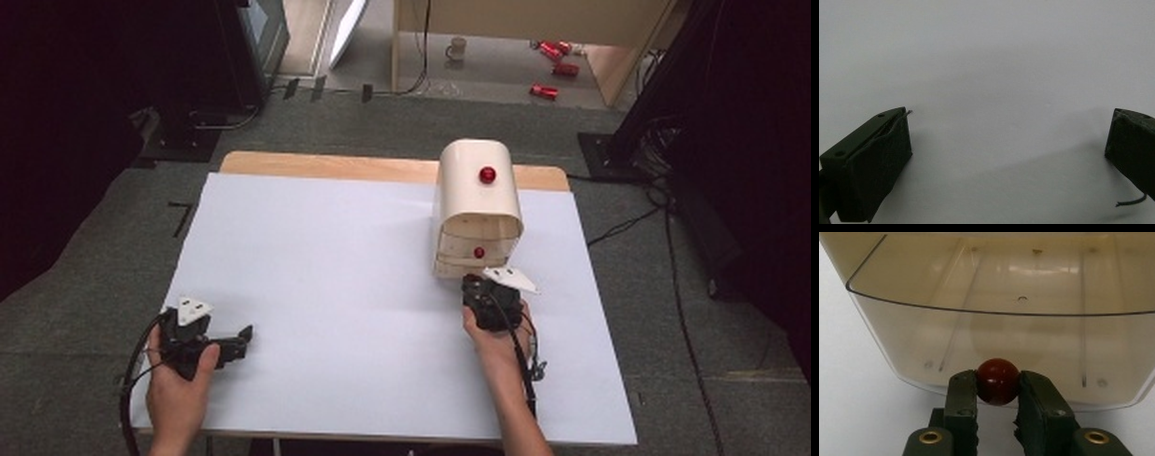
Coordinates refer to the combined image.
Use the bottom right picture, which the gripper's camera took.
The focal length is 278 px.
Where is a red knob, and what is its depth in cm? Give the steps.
Location: (996, 380)
Endpoints: (997, 358), (997, 405)
Size in pixels = 405 - 358 = 47 px
Physical size: about 1.8 cm
Depth = focal length * physical size / size in pixels = 278 * 1.8 / 47 = 10.6 cm
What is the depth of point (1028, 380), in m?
0.095
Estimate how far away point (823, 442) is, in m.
0.163
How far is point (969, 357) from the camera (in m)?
0.163
